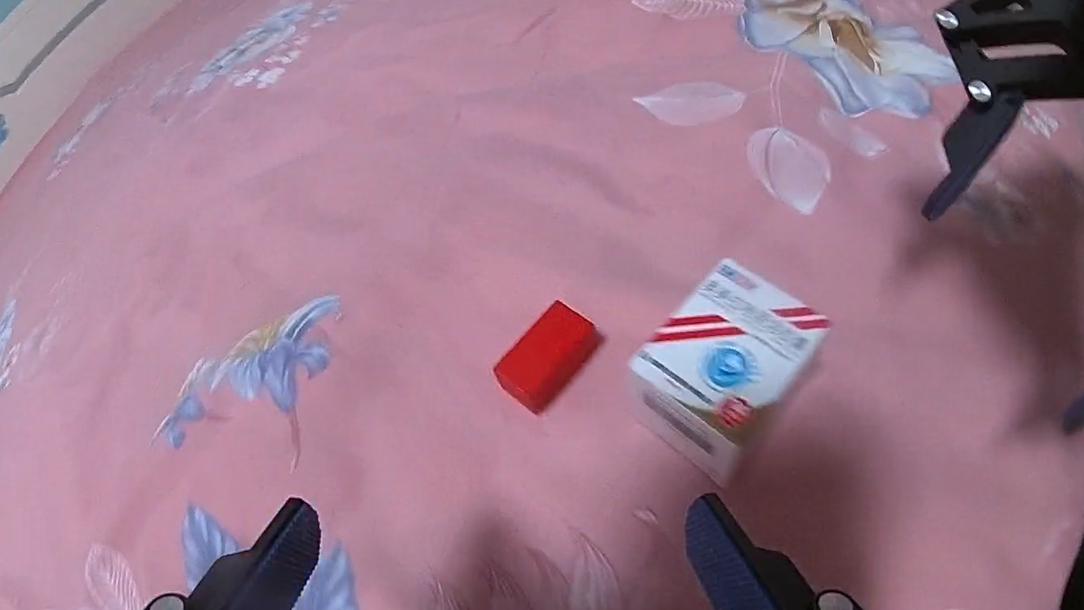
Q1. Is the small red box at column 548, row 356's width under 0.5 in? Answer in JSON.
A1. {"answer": false}

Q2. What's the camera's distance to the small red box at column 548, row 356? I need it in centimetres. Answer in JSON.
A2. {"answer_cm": 18.9}

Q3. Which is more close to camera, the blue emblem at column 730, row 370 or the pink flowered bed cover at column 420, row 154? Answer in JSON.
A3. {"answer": "blue emblem"}

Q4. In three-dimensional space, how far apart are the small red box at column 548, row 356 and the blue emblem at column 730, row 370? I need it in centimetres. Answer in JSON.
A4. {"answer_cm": 7.3}

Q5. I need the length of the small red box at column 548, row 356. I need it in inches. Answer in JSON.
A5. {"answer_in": 1.6}

